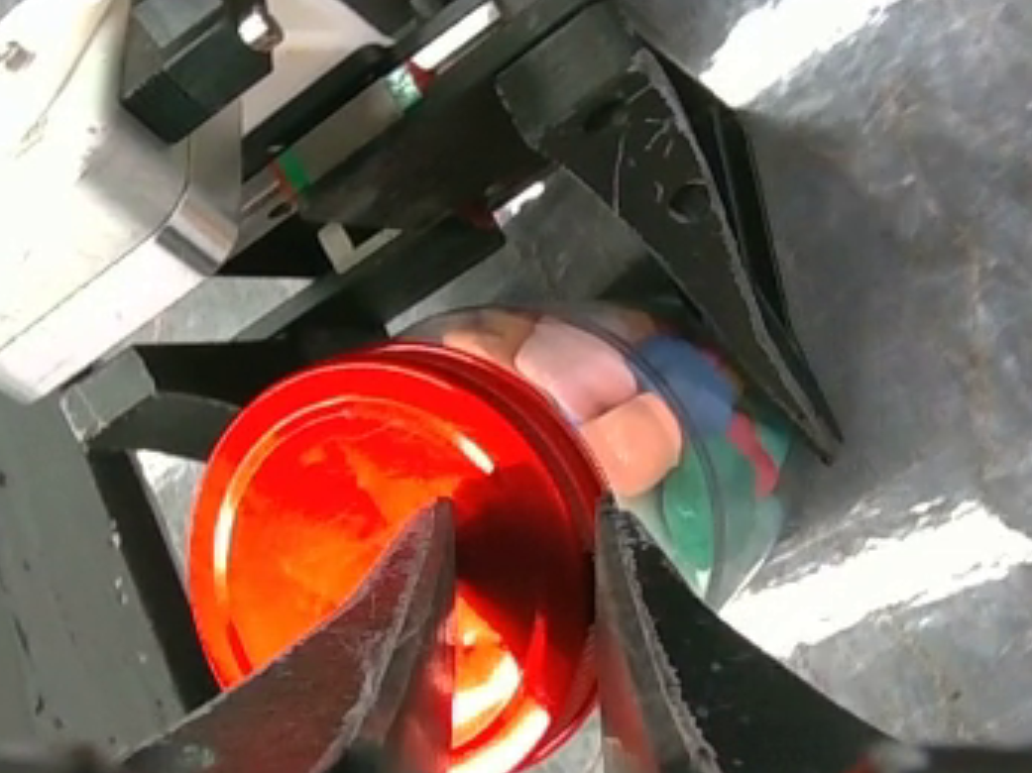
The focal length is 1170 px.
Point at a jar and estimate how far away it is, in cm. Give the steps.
Position in the image: (510, 414)
Edge pixels: (332, 359), (590, 651)
Size in the image = sqrt((590 - 332)**2 + (651 - 359)**2) = 390 px
Real size ~ 5.2 cm
Distance from the camera = focal length * real size / size in the image = 1170 * 5.2 / 390 = 15.6 cm
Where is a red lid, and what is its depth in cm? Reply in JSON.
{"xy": [373, 435], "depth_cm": 15.7}
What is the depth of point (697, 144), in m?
0.215
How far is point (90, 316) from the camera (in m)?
0.145
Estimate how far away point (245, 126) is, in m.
0.180
